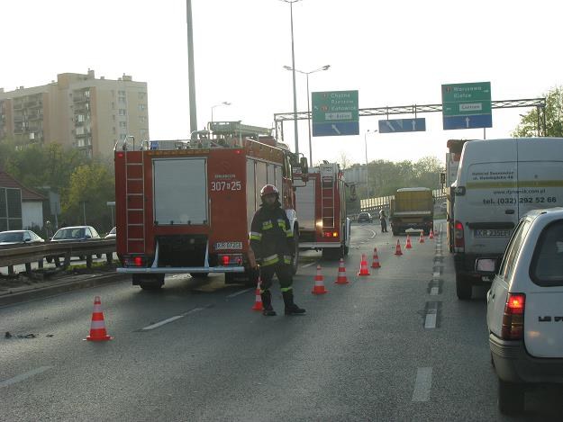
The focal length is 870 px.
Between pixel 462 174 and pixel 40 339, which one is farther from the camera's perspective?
pixel 462 174

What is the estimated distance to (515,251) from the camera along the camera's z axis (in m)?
6.01

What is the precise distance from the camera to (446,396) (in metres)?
6.70

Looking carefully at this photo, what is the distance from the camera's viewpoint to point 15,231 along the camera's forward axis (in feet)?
108

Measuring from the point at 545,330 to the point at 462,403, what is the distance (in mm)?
1260

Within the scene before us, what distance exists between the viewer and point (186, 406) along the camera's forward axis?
6570 millimetres

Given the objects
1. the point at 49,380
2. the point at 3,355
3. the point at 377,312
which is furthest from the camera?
the point at 377,312

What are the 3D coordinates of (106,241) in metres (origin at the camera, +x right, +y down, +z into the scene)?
(-4.49, 0.79, 22.34)

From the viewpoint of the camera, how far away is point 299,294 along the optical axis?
50.2ft

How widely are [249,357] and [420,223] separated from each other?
4264cm

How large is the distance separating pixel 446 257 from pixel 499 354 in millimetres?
21291

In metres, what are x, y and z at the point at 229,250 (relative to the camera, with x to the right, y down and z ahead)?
(-0.97, 0.74, 16.14)

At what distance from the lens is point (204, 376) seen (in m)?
7.77

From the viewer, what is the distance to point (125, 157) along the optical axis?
1662cm

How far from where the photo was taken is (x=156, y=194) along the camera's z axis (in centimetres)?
1662

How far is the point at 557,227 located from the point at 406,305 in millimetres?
7687

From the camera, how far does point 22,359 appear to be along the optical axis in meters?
8.97

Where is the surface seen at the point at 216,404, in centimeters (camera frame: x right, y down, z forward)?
(-49, 147, 662)

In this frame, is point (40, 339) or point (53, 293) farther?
point (53, 293)

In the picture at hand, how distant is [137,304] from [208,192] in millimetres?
2974

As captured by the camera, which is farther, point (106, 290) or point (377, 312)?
point (106, 290)

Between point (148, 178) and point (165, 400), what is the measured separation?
33.5ft

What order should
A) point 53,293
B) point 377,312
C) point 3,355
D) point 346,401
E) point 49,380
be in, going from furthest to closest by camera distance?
point 53,293, point 377,312, point 3,355, point 49,380, point 346,401
